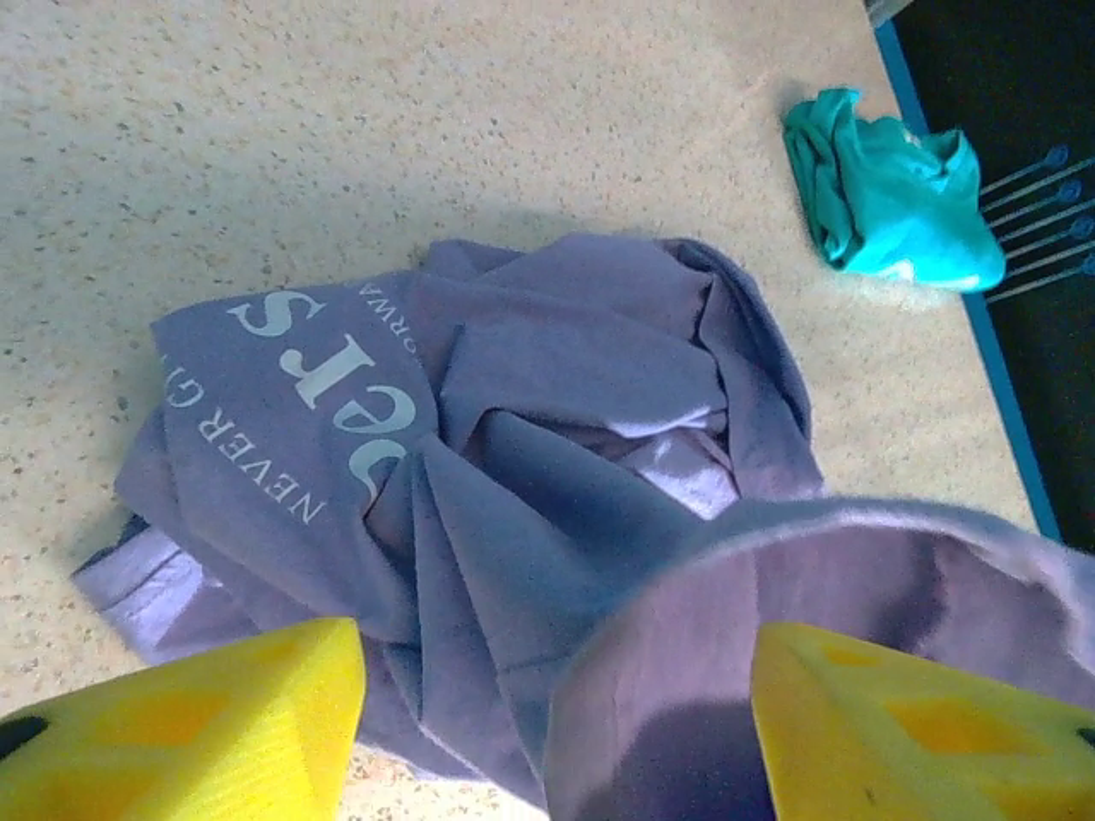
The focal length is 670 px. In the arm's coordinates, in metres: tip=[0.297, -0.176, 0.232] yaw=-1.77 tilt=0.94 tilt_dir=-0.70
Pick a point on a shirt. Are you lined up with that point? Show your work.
Shirt: at (514, 426)
Going straight down, the gripper lands at: (267, 633)
Offset right in the image ~ 0.071 m
Offset up in the image ~ 0.081 m
Image right, in the arm's axes = (cos(yaw), sin(yaw)) = (cos(-1.77), sin(-1.77)) = (-0.198, -0.980)
Image up, in the arm's axes = (-sin(yaw), cos(yaw)) = (0.980, -0.198)
Move = offset right * image right + offset up * image up = 0.071 * (-0.198, -0.980) + 0.081 * (0.980, -0.198) = (0.065, -0.086) m
Target = tip + move = (0.297, -0.176) + (0.065, -0.086) = (0.362, -0.262) m
Length of the move = sqrt(0.065**2 + (-0.086)**2) = 0.108 m
Lined up (within 0.02 m)? 0.108 >= 0.02, so no
